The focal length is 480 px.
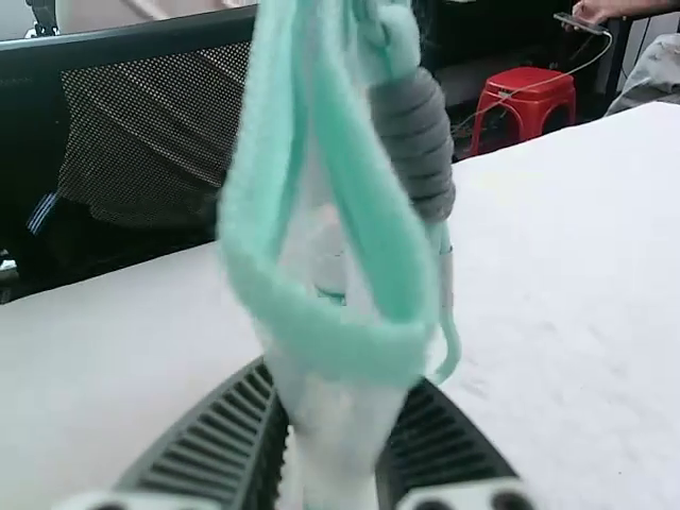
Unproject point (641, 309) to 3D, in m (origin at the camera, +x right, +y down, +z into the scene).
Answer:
(0.212, 0.037, 0.340)

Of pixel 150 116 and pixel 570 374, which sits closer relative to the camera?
pixel 570 374

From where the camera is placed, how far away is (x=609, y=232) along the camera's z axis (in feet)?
1.377

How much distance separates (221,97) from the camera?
0.514 meters

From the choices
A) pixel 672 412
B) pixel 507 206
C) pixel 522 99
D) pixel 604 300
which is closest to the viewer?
pixel 672 412

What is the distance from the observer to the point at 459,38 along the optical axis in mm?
2284

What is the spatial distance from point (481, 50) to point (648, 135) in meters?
2.019

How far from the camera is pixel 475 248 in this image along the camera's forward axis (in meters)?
0.423

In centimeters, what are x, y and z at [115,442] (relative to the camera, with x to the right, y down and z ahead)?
(-14.1, 11.6, 30.1)

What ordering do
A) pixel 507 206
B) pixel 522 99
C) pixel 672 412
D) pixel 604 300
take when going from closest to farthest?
pixel 672 412, pixel 604 300, pixel 507 206, pixel 522 99

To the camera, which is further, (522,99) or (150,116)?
(522,99)

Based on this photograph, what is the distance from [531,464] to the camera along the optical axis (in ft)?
0.841

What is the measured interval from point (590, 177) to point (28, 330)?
54.5 cm

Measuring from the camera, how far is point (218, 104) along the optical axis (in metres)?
0.517

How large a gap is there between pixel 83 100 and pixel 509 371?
1.480ft

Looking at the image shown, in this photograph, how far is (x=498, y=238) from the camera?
1.409 ft

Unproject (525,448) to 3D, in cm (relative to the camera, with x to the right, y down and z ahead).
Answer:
(10.1, 10.5, 26.5)

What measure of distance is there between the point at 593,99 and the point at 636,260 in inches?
95.09

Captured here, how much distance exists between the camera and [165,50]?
46.6 cm

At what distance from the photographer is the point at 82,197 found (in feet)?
1.768

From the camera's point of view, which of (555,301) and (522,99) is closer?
(555,301)

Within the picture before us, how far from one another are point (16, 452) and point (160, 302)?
0.147m

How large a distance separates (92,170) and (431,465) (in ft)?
1.755
